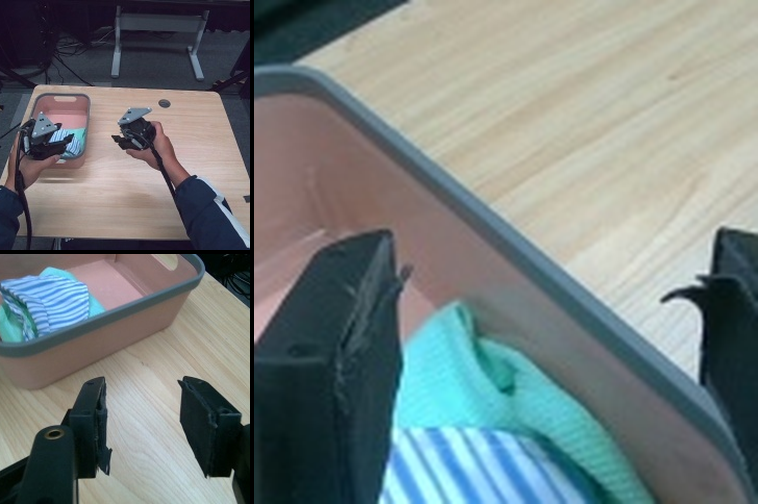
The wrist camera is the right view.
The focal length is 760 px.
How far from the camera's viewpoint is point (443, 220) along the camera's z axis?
0.256 metres

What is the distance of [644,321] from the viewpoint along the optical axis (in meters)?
0.304

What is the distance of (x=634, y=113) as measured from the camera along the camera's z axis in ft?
1.278

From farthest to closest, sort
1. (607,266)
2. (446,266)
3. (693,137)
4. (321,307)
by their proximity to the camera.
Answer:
(693,137), (607,266), (446,266), (321,307)

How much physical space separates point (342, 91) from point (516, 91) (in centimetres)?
15.1

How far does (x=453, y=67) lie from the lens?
0.443 m

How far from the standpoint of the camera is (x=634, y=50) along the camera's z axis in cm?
42.5

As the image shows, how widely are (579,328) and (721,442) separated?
52 millimetres

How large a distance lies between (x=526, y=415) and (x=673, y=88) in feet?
0.744

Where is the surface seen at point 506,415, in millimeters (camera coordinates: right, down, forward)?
(0, 56, 254)

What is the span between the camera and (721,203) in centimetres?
33.9

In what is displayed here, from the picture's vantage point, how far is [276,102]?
31.2cm

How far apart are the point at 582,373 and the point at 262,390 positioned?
15.6cm

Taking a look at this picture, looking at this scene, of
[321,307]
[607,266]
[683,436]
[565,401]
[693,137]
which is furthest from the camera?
[693,137]

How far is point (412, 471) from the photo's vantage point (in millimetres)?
244

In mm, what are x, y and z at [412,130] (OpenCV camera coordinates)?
(-51, -65, 411)

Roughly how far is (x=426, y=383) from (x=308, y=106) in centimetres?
12.5

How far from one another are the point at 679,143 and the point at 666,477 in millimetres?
201

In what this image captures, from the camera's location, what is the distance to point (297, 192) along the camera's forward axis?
0.341 m

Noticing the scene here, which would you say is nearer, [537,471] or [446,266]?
[537,471]

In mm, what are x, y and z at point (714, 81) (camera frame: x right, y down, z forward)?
(107, -87, 396)

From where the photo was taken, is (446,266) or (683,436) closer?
(683,436)
